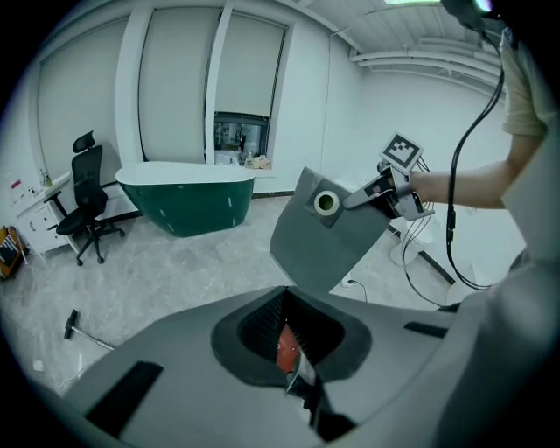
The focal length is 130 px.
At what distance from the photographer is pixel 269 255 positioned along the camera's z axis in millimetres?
1120

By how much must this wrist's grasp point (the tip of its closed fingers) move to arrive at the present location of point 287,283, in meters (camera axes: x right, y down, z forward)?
(0.030, 0.398, 0.829)

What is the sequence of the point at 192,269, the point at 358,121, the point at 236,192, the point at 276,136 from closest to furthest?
the point at 192,269 → the point at 236,192 → the point at 276,136 → the point at 358,121

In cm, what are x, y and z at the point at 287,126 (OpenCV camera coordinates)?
(6.7, -128.4, 153.2)

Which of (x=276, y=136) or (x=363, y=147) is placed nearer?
(x=276, y=136)

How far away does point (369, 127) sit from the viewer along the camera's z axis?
1.669m

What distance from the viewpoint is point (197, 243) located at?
1.079 metres

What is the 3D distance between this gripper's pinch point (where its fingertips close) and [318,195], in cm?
25.8

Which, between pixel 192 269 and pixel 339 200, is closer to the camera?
pixel 339 200

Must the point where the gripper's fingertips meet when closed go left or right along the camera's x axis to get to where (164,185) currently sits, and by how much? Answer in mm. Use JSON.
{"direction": "left", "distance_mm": 825}

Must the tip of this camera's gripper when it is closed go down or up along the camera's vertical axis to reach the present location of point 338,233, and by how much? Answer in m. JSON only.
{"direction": "up", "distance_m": 0.030}

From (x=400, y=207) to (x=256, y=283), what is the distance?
93.2 cm

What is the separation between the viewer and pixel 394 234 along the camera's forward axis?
170.7cm

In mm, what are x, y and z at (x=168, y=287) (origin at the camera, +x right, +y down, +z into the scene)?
(-804, 457, 708)

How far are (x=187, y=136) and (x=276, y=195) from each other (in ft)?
4.824

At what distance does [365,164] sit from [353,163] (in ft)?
0.777

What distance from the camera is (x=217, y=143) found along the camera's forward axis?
146.1 cm

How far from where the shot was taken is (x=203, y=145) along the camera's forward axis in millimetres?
1332

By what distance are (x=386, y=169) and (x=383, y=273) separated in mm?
1361

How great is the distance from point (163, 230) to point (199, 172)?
0.725 m

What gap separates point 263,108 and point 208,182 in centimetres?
134.3

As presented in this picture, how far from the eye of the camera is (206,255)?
100.2cm

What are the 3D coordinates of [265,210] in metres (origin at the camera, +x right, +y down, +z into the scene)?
(-0.219, -0.163, 1.710)

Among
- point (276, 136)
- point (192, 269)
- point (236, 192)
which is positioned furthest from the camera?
point (276, 136)

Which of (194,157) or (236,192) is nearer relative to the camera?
(236,192)

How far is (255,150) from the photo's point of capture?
1741mm

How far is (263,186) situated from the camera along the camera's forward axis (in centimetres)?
191.1
